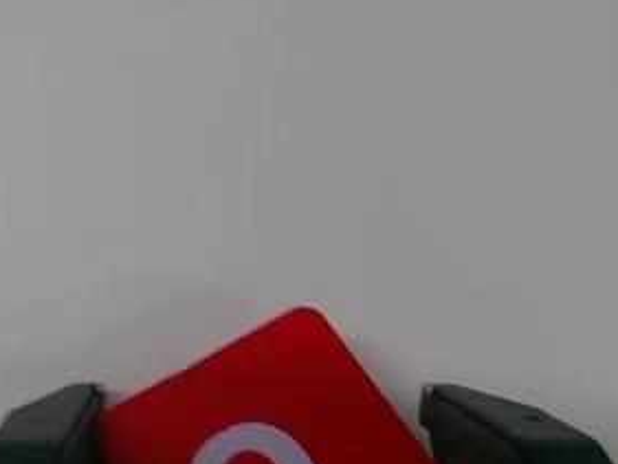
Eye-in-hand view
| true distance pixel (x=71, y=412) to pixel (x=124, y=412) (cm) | 0.8 |
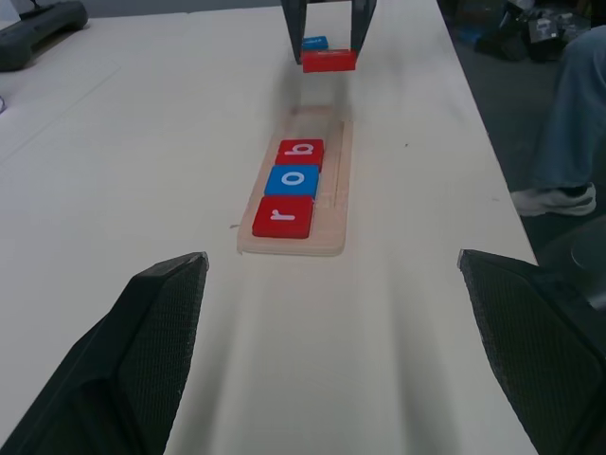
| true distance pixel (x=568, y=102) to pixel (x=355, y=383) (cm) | 102.9 |
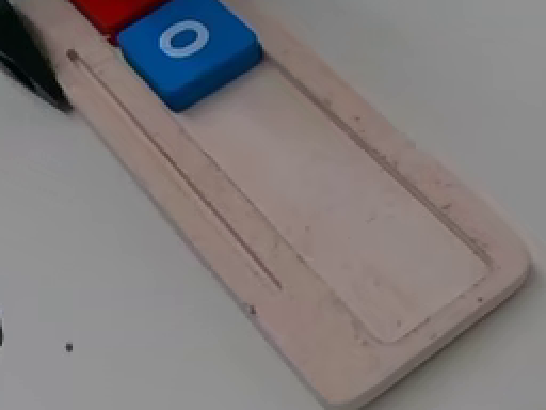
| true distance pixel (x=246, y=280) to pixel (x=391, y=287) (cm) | 3.5 |
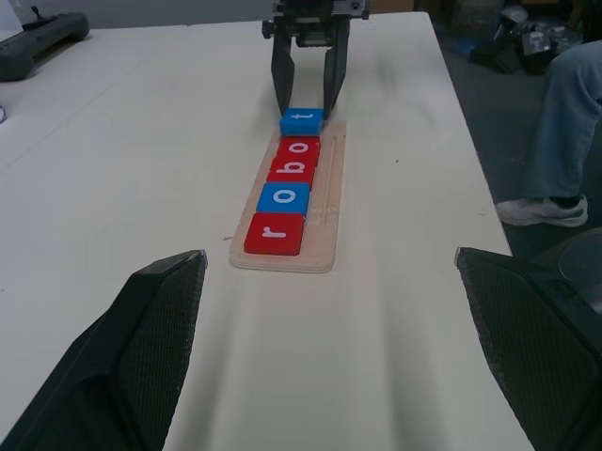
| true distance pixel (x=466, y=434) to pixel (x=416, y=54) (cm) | 40.9 |
